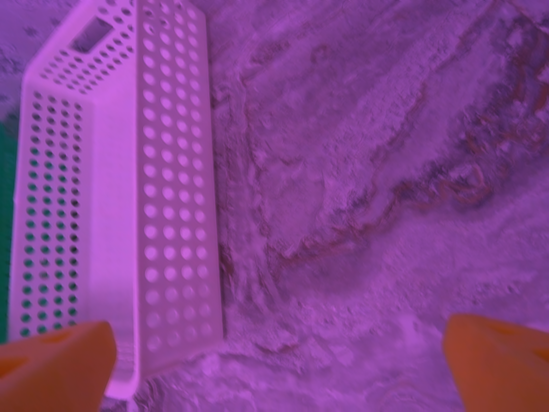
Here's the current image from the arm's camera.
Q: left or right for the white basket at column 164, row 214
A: I'm going with left.
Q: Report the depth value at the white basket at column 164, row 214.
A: The depth is 9.4 inches.
